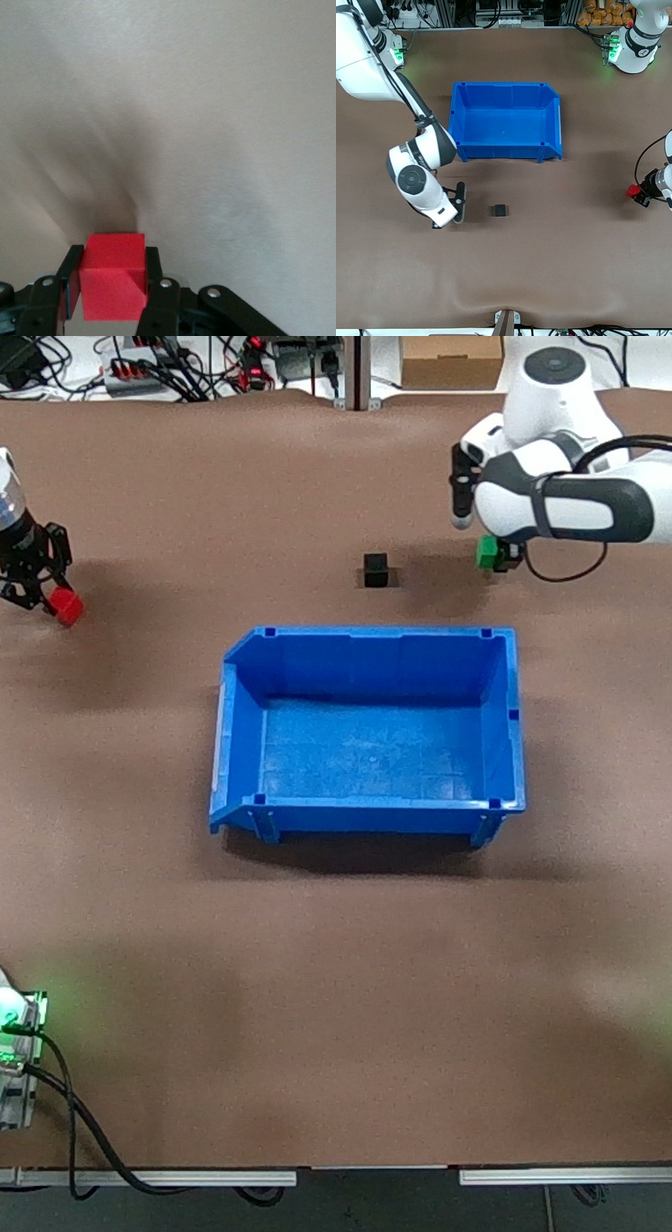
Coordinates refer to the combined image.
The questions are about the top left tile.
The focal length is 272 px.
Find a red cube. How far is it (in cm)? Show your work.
Location: (112, 275)
Opposite edges: (113, 234), (113, 321)
Apparent span = 321 − 234 = 87 px
True span ≈ 4.6 cm
Depth = focal length × true span ÷ apparent span = 272 × 4.6 ÷ 87 = 14.4 cm
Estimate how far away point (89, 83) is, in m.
0.153
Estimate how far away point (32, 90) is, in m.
0.156
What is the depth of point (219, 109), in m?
0.153
